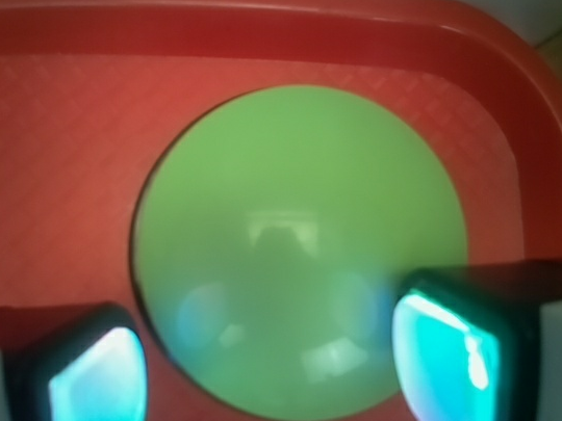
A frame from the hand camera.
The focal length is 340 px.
| line length the surface at [352, 234] to the surface at [117, 47] | 0.090 m |
| the surface at [340, 208] camera depth | 0.070 m |
| the surface at [65, 99] → the surface at [553, 236] length | 0.157 m |
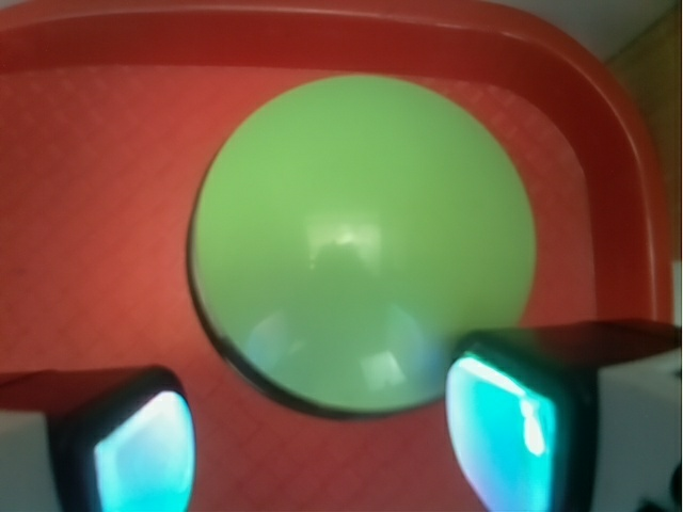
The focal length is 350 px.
| line length the surface at [142, 142] to the surface at [491, 283] | 0.100 m |
| the surface at [302, 445] camera depth | 0.096 m |
| the surface at [26, 81] → the surface at [236, 214] length | 0.096 m |
